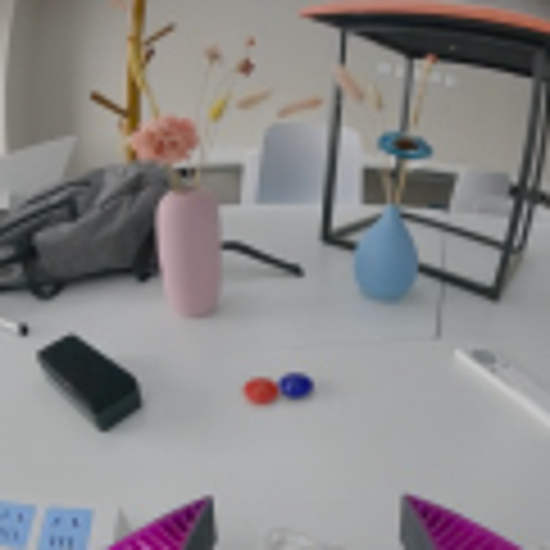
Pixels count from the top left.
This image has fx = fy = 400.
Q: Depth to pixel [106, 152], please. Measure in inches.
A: 99.2 in
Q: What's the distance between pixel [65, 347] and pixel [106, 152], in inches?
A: 100.1 in
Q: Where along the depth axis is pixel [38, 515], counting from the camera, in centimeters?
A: 18.7 cm
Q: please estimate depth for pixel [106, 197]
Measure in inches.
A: 23.3 in
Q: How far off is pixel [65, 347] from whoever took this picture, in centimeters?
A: 36.9 cm
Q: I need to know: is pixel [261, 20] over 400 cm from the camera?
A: No
